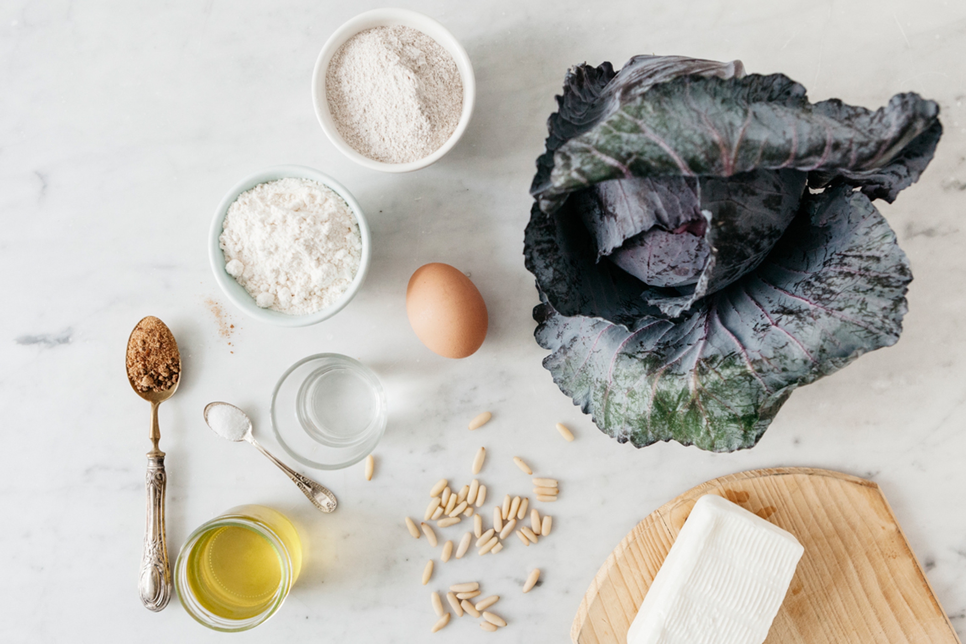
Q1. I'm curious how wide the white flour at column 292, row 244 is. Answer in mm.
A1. The white flour at column 292, row 244 has a width of 77 mm.

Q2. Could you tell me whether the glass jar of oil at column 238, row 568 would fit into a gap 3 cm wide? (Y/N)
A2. N

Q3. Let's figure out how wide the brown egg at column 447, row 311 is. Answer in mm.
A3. The brown egg at column 447, row 311 measures 43 mm across.

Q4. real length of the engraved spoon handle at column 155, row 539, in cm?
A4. Based on the photo, the length of the engraved spoon handle at column 155, row 539 is estimated at 9.5 cm.

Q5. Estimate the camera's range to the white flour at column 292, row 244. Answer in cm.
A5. From the lens, the white flour at column 292, row 244 is about 42.0 cm away.

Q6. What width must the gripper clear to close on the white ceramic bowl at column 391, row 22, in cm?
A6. From the image, the width of the white ceramic bowl at column 391, row 22 is estimated at 8.9 cm.

